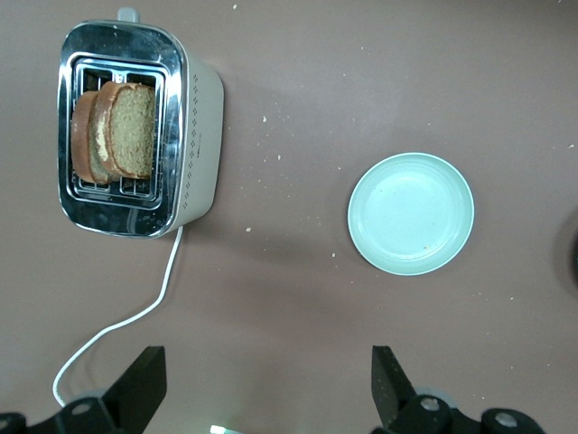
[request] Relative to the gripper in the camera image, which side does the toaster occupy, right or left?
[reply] left
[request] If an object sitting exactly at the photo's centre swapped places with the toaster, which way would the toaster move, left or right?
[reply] right
